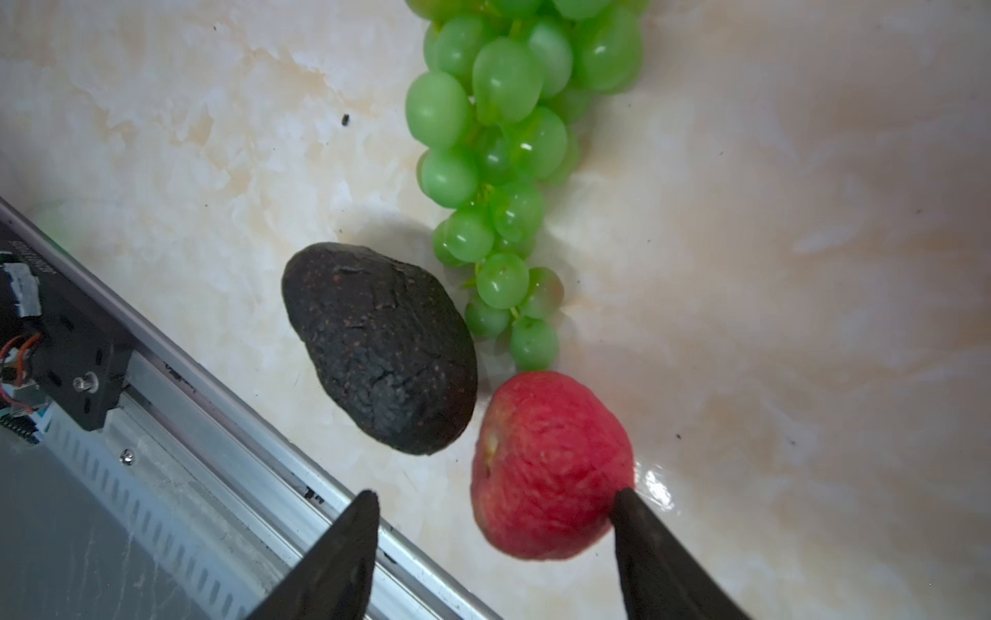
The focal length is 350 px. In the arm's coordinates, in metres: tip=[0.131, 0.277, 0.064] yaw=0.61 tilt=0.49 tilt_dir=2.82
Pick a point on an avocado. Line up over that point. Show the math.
Avocado: at (377, 321)
Going straight down, the gripper lands at: (489, 504)
Error right in the picture ~ -0.040 m
Error up in the picture ~ 0.046 m
Picture right, in the arm's axes = (cos(yaw), sin(yaw)) = (cos(0.61), sin(0.61)) = (0.820, 0.573)
Picture up, in the arm's axes = (-sin(yaw), cos(yaw)) = (-0.573, 0.820)
Move = error right * picture right + error up * picture up = -0.040 * (0.820, 0.573) + 0.046 * (-0.573, 0.820) = (-0.059, 0.015) m
New position = tip + move = (0.131, 0.277) + (-0.059, 0.015) = (0.072, 0.292) m
Length of the move = sqrt((-0.059)**2 + 0.015**2) = 0.061 m
Lined up before moving (within 0.02 m)? 0.061 >= 0.02, so no
